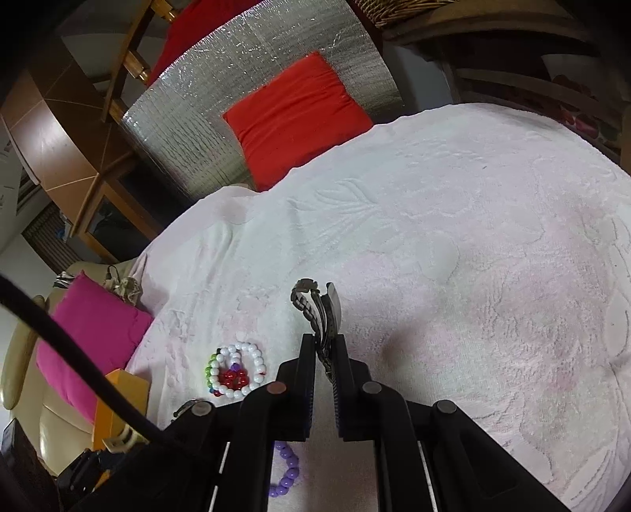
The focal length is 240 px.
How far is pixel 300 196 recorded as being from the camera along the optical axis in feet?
1.384

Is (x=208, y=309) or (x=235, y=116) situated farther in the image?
(x=235, y=116)

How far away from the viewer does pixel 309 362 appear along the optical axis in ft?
0.320

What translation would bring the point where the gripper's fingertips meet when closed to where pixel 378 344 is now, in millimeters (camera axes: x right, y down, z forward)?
(44, 15, 48)

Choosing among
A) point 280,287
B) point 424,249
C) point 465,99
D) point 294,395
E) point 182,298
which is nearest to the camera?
point 294,395

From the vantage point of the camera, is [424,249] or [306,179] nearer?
[424,249]

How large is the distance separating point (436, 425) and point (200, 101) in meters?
1.029

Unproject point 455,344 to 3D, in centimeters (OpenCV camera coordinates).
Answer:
(9.5, 4.7, 14.6)

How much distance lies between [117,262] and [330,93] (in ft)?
3.786

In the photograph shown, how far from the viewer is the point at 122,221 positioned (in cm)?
74.4

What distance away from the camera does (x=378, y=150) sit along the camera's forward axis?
394mm

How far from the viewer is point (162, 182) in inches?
33.57

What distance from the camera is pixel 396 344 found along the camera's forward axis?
0.169m

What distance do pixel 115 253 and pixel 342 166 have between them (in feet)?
3.599

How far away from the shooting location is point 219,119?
0.720 m

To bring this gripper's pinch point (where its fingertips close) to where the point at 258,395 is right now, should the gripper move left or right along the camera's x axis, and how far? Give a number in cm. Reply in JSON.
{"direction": "left", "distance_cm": 2.2}

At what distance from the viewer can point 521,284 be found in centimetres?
14.0

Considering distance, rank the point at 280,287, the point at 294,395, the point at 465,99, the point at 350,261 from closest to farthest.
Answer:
the point at 294,395 < the point at 350,261 < the point at 280,287 < the point at 465,99

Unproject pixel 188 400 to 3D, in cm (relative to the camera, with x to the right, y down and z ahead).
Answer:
(-17.1, 16.1, 25.4)

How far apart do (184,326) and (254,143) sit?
0.593m

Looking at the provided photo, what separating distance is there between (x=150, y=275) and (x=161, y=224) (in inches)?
14.82

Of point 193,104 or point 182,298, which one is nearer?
point 182,298

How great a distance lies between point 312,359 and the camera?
0.101 metres

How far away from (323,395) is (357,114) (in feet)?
2.314

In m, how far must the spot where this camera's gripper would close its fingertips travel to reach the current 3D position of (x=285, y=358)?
0.099

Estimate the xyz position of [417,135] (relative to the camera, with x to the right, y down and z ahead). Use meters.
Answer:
(0.176, -0.256, 0.358)

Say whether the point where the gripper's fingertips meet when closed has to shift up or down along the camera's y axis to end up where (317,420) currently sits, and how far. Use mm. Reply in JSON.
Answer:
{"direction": "down", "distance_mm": 73}
